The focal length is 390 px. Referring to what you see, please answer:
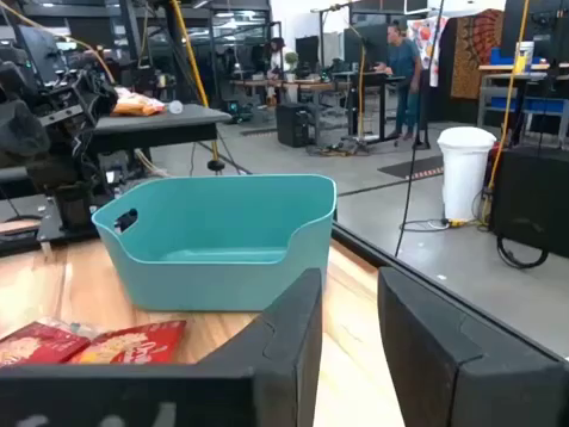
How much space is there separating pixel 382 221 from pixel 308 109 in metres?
2.703

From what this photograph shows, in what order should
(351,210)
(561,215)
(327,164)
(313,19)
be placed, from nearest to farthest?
(561,215), (351,210), (327,164), (313,19)

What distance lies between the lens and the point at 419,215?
2698 millimetres

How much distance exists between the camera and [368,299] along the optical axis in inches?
18.30

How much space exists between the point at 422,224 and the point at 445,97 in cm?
353.6

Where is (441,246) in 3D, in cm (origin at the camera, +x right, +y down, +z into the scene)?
(94.8, 19.7, 223.4)

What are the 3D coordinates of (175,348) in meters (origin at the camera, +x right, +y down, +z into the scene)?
(-0.108, 0.136, 0.394)

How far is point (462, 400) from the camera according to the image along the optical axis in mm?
59

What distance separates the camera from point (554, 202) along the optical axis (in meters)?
1.983

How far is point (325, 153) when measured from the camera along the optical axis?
14.964 ft

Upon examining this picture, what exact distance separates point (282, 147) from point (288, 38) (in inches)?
62.53

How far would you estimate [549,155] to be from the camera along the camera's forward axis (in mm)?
2009

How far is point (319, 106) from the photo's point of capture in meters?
4.936

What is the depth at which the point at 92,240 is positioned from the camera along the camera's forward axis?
699 millimetres

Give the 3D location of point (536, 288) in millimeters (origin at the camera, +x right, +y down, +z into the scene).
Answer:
(1229, 364, 1765)

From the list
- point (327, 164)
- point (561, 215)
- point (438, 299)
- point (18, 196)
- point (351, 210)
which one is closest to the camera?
point (438, 299)

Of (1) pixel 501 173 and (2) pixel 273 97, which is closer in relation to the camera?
(1) pixel 501 173

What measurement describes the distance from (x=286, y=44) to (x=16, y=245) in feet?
17.332

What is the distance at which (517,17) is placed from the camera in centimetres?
246.9

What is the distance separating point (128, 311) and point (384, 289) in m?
0.453

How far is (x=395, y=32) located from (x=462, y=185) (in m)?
2.596

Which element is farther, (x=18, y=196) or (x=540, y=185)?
(x=540, y=185)

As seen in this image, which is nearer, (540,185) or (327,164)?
(540,185)
